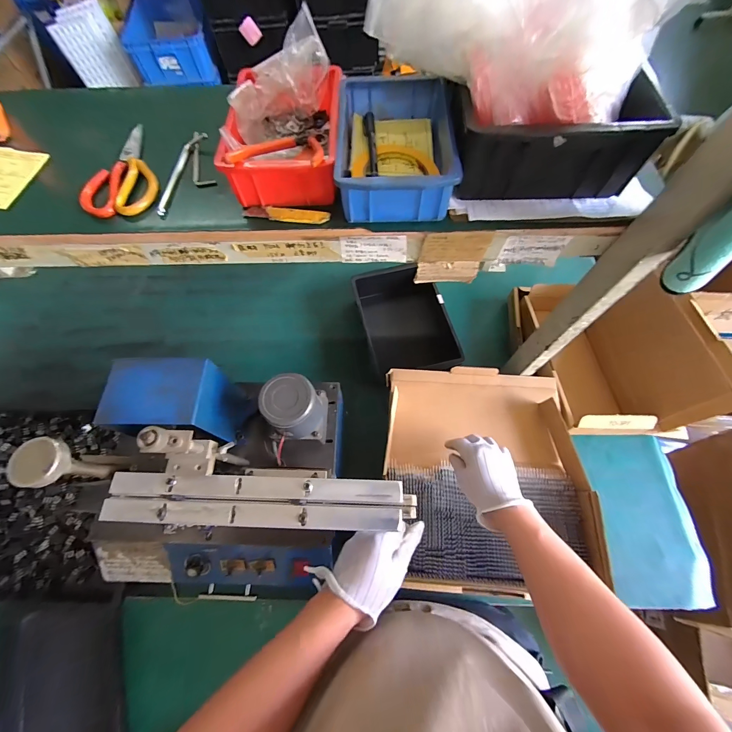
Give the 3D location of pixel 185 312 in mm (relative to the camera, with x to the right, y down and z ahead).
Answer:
(-510, -152, 932)

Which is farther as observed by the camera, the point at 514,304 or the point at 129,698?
the point at 129,698

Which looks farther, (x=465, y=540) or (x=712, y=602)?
(x=712, y=602)

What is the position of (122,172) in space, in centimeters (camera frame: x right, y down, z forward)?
(-32.1, -25.6, 43.5)

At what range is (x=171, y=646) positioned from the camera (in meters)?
1.098

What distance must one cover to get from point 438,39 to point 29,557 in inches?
41.89

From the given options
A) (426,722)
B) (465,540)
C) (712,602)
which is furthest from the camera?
(712,602)

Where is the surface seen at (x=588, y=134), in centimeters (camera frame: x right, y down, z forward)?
(21.6, -22.4, 31.9)

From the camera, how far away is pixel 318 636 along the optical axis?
344mm

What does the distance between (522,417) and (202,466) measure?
21.31 inches

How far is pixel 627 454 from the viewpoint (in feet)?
2.275

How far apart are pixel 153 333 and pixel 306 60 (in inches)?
30.58

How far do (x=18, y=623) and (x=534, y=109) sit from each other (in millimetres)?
2058

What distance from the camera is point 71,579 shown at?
64.1cm

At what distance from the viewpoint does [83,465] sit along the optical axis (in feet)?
1.276

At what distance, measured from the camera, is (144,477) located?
41.4 centimetres

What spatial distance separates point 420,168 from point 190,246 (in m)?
0.307

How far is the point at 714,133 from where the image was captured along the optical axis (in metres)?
0.286

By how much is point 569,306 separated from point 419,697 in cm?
51.1

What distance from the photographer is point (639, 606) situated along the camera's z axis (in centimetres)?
61.3

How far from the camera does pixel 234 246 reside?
0.421 m

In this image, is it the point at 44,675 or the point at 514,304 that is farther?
the point at 44,675

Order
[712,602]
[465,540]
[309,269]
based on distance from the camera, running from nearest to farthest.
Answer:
[465,540] < [712,602] < [309,269]
